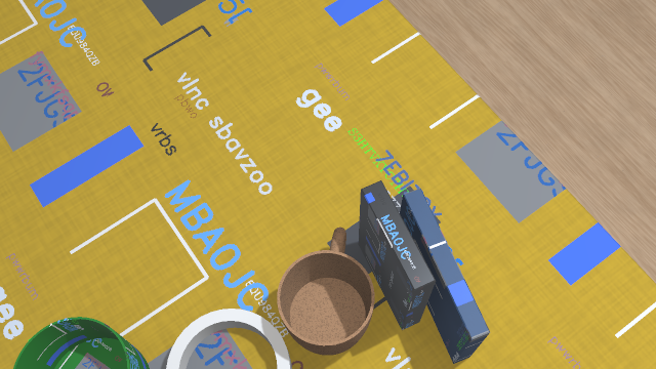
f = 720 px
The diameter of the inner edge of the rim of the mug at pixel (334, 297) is 68 mm.
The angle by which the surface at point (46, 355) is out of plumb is 1 deg.
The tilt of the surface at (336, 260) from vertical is 2 deg.
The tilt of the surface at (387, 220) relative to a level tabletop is 0 deg.
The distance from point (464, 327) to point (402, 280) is 53 mm.
